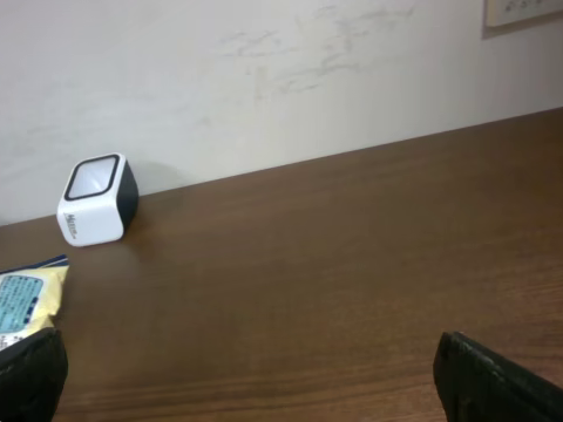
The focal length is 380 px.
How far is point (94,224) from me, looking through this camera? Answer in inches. ~19.7 in.
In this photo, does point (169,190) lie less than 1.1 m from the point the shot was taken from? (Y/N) Y.
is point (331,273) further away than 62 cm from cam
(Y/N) N.
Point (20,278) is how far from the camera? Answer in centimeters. ~35.2 cm.
